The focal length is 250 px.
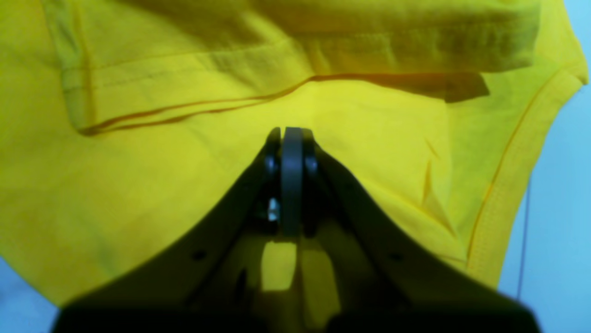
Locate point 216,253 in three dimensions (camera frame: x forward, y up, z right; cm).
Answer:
(5.7, -2.0, -1.8)

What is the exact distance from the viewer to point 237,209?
72 mm

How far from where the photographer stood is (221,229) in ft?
0.211

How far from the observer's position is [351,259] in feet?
0.221

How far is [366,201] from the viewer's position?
0.075 meters

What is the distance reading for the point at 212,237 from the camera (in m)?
0.062

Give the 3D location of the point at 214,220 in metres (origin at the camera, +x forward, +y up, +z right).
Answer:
(0.067, -0.014, -0.022)

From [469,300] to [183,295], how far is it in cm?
5.3

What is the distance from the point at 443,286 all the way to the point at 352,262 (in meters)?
0.023

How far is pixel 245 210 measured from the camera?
0.071 m

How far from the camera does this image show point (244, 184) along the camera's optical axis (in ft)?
0.271

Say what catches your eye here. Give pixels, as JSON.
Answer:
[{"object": "T-shirt", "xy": [138, 194]}]

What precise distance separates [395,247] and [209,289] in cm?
4.2

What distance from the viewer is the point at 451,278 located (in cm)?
5.2
